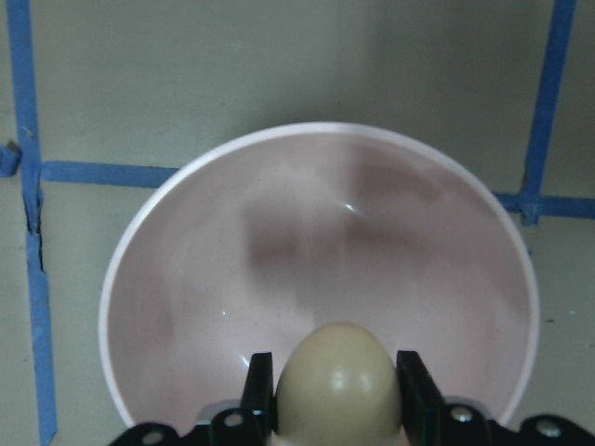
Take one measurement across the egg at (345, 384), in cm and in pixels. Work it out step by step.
True span ≈ 3.9 cm
Edge pixels: (278, 384), (397, 384)
Apparent span = 397 − 278 = 119 px
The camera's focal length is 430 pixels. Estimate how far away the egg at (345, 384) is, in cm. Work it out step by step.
Distance = focal length × true span / apparent span = 430 × 3.9 / 119 = 14.1 cm
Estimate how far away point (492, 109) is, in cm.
20.7
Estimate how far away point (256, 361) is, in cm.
14.8
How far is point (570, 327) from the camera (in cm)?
23.4
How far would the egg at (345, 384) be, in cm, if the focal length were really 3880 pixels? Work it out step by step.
Distance = focal length × true span / apparent span = 3880 × 3.9 / 119 = 127.2 cm
